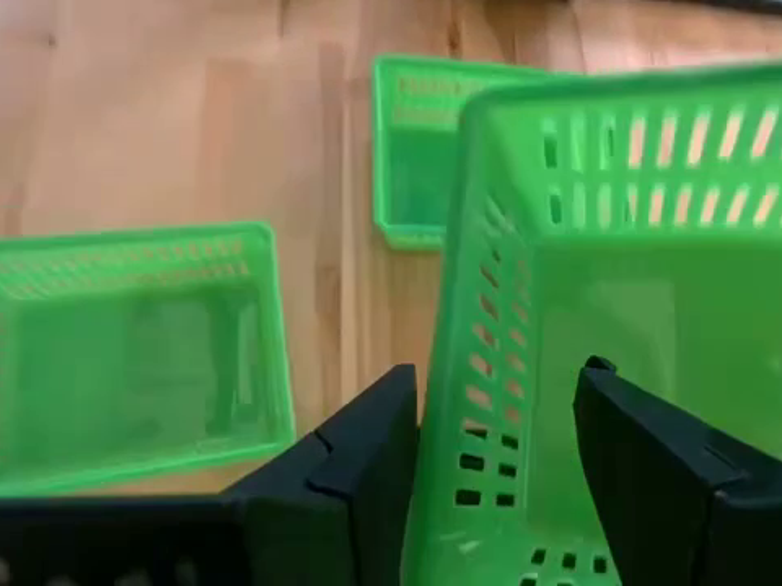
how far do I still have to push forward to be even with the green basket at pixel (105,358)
around 15.5 cm
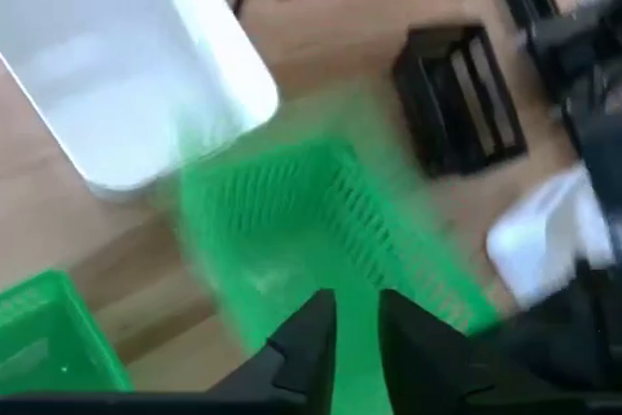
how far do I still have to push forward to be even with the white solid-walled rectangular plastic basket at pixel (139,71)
around 26.0 cm
